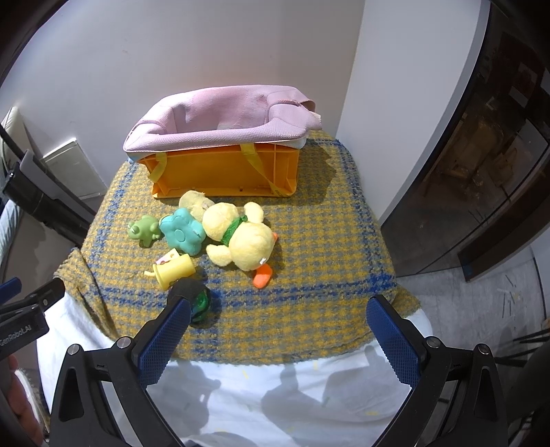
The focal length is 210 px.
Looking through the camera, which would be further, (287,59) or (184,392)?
(287,59)

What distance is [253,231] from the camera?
0.921ft

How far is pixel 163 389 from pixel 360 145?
62.1cm

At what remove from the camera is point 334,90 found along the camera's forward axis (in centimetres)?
48.8

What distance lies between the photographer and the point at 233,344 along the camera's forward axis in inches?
10.24

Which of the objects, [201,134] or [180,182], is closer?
[201,134]

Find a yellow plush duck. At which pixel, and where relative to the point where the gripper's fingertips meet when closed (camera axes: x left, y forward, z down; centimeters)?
(242, 239), offset (5.0, 14.8, -2.8)

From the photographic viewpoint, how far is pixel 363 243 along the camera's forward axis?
33.9 centimetres

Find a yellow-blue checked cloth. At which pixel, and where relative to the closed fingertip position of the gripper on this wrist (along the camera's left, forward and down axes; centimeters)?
(327, 241), offset (-7.6, 21.2, -2.3)

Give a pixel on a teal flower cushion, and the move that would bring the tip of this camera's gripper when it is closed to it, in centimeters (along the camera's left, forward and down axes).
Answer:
(182, 234), offset (15.0, 17.1, -3.4)

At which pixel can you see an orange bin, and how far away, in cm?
(223, 172), 34.3 cm

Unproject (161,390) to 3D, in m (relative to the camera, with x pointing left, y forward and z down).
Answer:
(0.181, 0.215, 0.240)

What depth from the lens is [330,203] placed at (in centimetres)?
38.1

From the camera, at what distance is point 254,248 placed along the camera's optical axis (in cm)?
27.1

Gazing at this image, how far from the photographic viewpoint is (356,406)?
20.6cm

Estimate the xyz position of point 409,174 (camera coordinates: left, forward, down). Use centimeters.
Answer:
(-21.6, 29.5, -9.7)

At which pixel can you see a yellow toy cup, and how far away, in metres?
(174, 270), 0.274 metres

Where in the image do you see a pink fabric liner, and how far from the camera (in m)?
(220, 120), 0.386 m

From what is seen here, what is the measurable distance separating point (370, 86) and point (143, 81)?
53.6 centimetres

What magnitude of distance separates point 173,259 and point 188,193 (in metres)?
0.11

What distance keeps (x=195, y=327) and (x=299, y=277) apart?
0.17m

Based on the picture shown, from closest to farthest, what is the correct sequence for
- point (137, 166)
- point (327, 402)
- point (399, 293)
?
point (327, 402) < point (399, 293) < point (137, 166)

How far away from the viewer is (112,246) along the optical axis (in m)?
0.33
